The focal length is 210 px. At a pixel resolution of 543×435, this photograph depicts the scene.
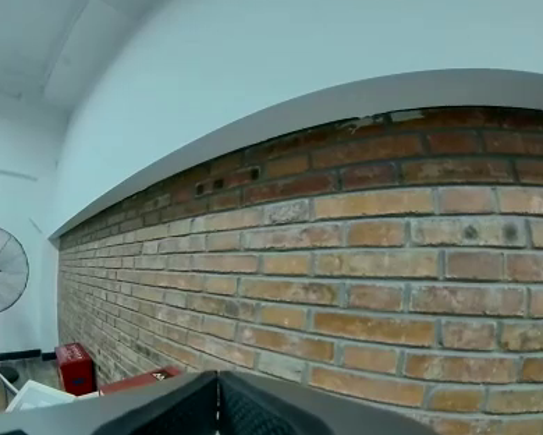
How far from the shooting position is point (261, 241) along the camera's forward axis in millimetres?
492

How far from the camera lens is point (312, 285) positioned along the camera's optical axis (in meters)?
0.41

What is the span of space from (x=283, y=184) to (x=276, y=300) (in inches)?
10.36

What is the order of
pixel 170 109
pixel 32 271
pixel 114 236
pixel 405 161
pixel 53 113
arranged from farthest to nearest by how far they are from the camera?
1. pixel 53 113
2. pixel 32 271
3. pixel 114 236
4. pixel 170 109
5. pixel 405 161

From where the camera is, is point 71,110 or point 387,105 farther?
point 71,110

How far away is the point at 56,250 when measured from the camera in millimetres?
1535

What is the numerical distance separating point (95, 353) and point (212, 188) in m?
1.20

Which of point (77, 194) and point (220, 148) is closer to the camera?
point (220, 148)

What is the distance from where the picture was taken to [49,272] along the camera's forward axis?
1.42 meters

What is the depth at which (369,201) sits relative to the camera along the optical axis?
0.41 m

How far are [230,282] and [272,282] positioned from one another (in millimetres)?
115

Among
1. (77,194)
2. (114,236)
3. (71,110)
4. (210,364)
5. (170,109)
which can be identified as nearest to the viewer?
(210,364)

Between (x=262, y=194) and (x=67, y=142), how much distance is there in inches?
97.04

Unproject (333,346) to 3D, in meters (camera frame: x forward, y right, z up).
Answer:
(0.362, 0.131, -0.241)

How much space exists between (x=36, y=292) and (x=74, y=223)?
1.28 meters

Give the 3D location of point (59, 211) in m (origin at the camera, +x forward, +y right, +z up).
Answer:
(1.209, -1.716, 0.149)

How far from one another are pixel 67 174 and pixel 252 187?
1.74 meters

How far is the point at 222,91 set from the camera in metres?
0.47

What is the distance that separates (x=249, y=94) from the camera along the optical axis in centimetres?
42.0

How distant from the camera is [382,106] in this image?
38.0 cm

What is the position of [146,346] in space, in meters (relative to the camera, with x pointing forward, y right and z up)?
(0.580, -0.445, -0.465)

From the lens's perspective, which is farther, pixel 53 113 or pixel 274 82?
pixel 53 113

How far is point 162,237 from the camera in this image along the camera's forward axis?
0.67 metres
